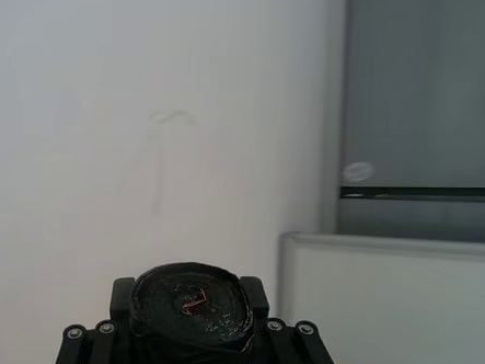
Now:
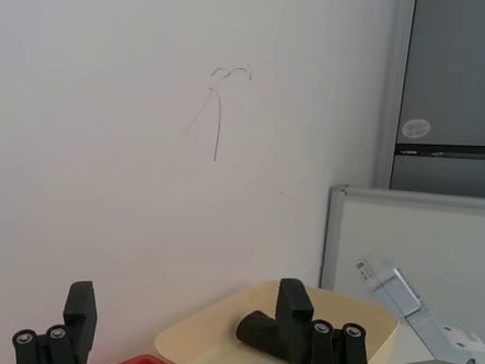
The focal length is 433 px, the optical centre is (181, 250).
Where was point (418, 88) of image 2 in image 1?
[357, 133]
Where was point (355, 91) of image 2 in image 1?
[298, 135]
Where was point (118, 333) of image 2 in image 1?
out of view
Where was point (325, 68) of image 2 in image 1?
[269, 111]
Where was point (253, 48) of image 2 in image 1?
[196, 88]
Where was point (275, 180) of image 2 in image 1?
[225, 228]
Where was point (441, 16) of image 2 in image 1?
[372, 66]
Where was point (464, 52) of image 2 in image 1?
[396, 99]
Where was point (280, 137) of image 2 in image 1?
[229, 182]
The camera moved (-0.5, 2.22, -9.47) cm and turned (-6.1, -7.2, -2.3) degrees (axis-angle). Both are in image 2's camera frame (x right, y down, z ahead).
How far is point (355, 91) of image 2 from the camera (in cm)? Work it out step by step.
In image 1: (298, 135)
Lens distortion: small
With the camera's turn undone = (298, 135) rotated by (6.1, 7.2, 2.3) degrees = (370, 84)
Disparity in x = 370 − 355 = 15 px
Pixels from centre = 370 − 181 = 189 px
Depth = (focal length × move right − pixels from centre × move ahead) ÷ disparity = (433 × (-0.5) − 189 × (-9.47)) ÷ 15 = (-216.5 − (-1789.83)) ÷ 15 = 1573.33 ÷ 15 = 104.9 cm
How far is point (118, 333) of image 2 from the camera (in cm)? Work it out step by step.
In image 1: out of view, so can't triangulate
Depth ≈ 61.8 cm
